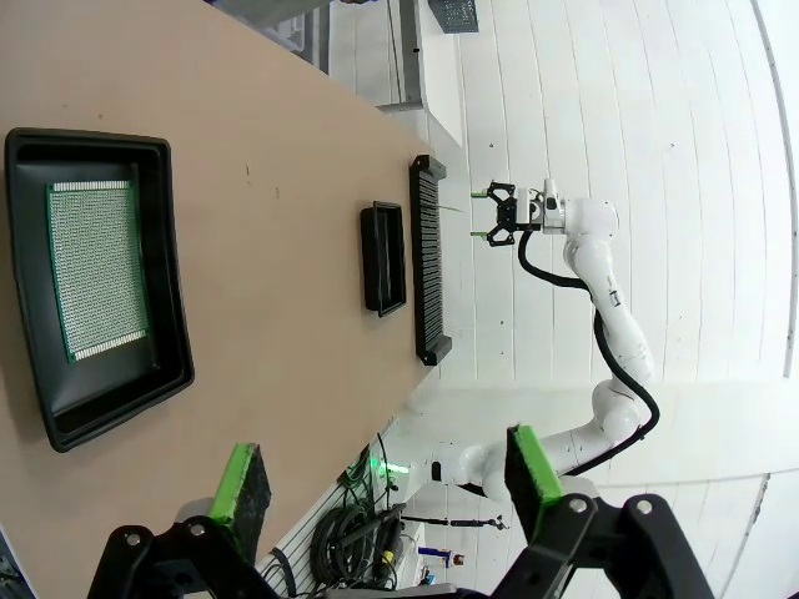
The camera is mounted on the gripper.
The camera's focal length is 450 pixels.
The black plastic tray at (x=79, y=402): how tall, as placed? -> Around 30 millimeters.
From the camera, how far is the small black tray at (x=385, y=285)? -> Around 824 millimeters.
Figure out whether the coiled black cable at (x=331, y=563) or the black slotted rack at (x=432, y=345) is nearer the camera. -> The coiled black cable.
